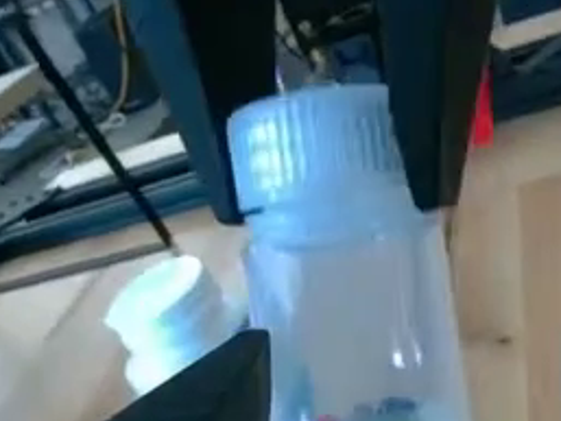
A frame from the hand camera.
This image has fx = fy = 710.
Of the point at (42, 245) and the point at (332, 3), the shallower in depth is the point at (332, 3).
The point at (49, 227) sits 59 cm from the camera.
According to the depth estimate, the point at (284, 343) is 11 cm from the camera.
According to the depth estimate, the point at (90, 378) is 40 cm from the camera.
